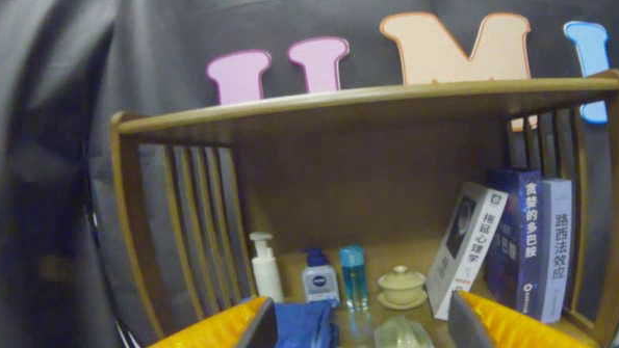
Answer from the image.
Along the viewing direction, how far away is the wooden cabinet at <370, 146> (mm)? 628
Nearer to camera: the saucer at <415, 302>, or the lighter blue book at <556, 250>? lighter blue book
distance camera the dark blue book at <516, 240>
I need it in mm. 404
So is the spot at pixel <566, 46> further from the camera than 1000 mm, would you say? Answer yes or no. no
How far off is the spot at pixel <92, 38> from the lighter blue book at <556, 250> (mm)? 1036
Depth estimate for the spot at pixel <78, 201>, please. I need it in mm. 633
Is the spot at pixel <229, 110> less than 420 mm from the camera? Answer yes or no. yes
